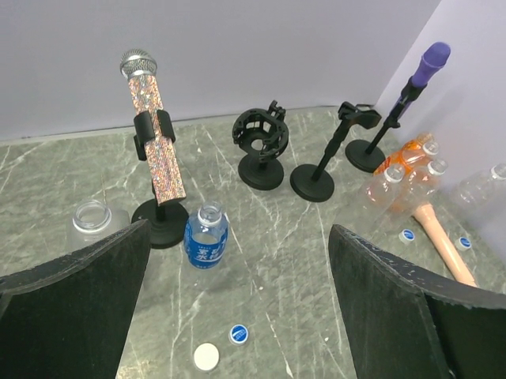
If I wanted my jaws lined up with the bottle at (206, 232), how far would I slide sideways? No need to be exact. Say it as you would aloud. left: six centimetres
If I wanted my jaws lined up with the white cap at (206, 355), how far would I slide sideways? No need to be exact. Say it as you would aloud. left: six centimetres
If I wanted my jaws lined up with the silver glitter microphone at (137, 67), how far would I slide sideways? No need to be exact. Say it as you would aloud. left: sixteen centimetres
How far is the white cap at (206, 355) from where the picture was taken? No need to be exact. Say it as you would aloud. forty-eight centimetres
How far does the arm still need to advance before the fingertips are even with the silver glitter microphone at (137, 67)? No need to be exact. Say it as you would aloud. thirty-three centimetres
